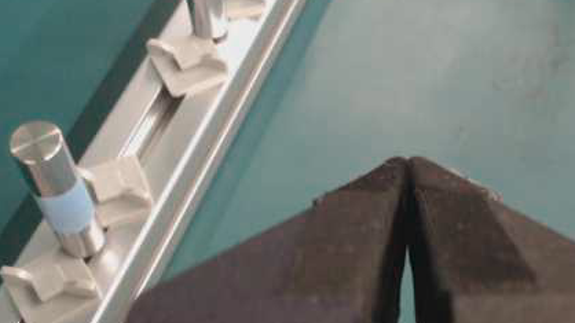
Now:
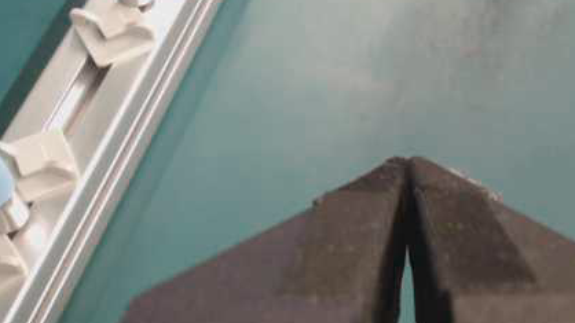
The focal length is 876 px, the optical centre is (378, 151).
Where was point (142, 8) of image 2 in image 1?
[216, 41]
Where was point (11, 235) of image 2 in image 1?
[87, 260]
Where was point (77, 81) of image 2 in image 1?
[152, 110]
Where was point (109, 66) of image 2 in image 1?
[183, 96]
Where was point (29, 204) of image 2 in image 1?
[105, 229]
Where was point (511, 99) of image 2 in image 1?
[572, 139]
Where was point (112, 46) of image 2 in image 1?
[186, 76]
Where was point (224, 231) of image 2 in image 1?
hidden
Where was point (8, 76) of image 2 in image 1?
[81, 102]
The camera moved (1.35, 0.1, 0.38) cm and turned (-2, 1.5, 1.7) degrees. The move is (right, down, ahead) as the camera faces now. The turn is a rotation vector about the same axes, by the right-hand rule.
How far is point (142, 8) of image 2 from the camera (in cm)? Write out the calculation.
In image 1: (216, 41)
Lens distortion: small
Without the rotation = (216, 41) rotated by (2, -1.5, -1.7) degrees = (188, 14)
Parallax in x = 188 − 142 = 46 px
Pixels from centre = 188 − 378 = -190 px
Depth = (focal length × move right − pixels from centre × move ahead) / parallax = (876 × 1.35 − (-190) × 0.38) / 46 = (1182.6 − (-72.2)) / 46 = 1254.8 / 46 = 27.3 cm
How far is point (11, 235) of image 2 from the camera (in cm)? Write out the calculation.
In image 1: (87, 260)
Lens distortion: small
Without the rotation = (87, 260) rotated by (2, -1.5, -1.7) degrees = (65, 239)
Parallax in x = 65 − 11 = 54 px
Pixels from centre = 65 − 378 = -313 px
Depth = (focal length × move right − pixels from centre × move ahead) / parallax = (876 × 1.35 − (-313) × 0.38) / 54 = (1182.6 − (-118.94)) / 54 = 1301.54 / 54 = 24.1 cm
